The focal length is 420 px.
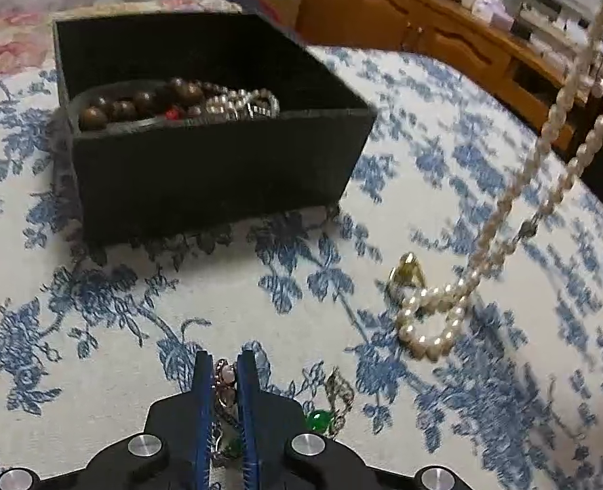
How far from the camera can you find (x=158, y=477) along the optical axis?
0.222ft

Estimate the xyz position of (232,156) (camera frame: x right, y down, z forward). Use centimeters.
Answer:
(-2.6, -3.4, 15.5)

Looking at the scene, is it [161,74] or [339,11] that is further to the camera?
[339,11]

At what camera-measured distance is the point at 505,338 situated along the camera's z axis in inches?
7.53

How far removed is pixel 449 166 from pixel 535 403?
0.567 ft

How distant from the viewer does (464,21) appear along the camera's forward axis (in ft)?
3.956

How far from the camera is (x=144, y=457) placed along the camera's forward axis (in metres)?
0.068

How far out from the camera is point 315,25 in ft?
5.700

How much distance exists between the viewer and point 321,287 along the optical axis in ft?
0.585

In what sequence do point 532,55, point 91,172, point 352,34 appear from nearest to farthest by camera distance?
point 91,172, point 532,55, point 352,34

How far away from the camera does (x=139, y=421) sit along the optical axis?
0.118 metres

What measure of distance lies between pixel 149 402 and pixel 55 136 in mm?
159

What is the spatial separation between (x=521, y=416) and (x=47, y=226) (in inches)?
9.08

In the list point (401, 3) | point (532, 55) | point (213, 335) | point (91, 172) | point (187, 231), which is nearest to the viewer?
point (91, 172)

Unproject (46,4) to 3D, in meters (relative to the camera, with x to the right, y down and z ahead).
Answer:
(-1.124, -1.159, 1.440)

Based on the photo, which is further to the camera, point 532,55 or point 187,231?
point 532,55

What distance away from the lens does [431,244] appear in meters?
0.219

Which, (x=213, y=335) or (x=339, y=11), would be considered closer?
(x=213, y=335)

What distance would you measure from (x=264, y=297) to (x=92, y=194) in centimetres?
7.7

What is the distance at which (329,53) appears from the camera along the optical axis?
1.200ft

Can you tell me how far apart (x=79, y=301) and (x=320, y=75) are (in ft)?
0.516

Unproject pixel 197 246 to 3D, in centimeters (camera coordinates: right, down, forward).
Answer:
(-4.4, 0.1, 17.3)

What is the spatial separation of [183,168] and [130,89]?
4.63 inches
